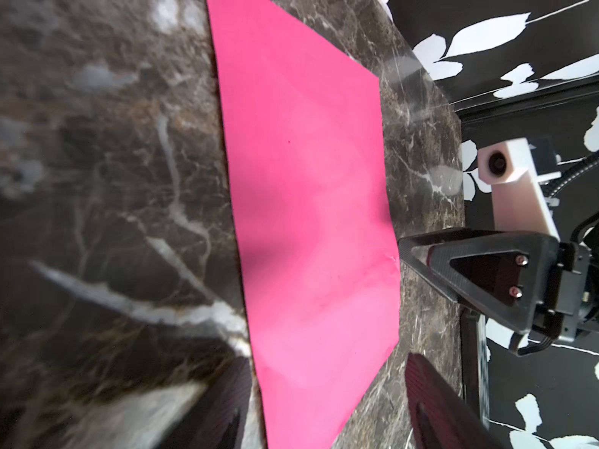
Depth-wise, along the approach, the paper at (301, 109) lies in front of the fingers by 0.077 meters.
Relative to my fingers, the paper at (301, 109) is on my left.
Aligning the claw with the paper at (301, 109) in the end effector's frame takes 0.011 meters left and 0.077 meters up.
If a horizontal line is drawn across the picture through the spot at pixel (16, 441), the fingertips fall above it.
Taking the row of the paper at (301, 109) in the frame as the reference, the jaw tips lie below it.
